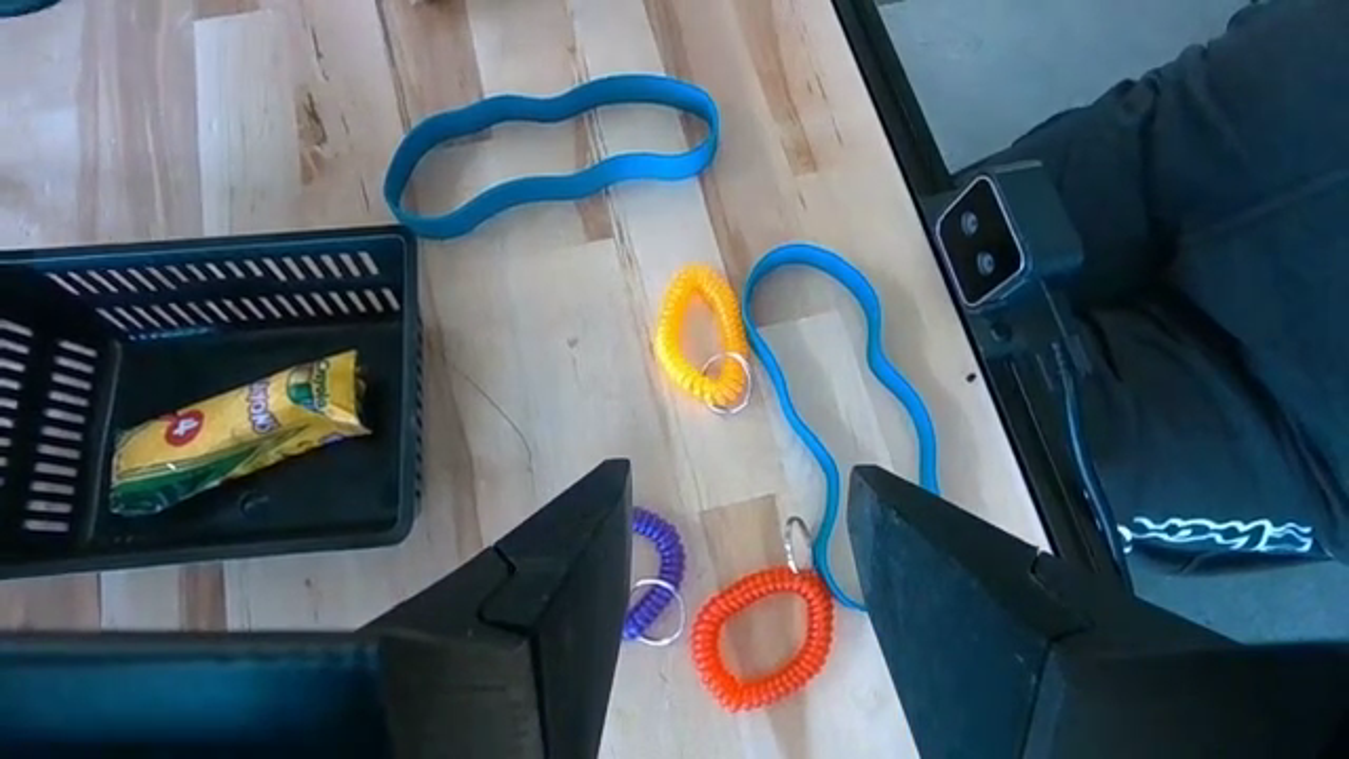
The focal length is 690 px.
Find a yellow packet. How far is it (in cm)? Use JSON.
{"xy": [291, 412], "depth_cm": 24.7}
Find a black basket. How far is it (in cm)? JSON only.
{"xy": [142, 325], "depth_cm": 27.2}
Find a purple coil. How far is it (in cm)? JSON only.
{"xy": [654, 528], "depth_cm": 26.4}
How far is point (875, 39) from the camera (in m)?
0.343
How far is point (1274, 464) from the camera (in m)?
0.452
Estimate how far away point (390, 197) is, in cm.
29.6
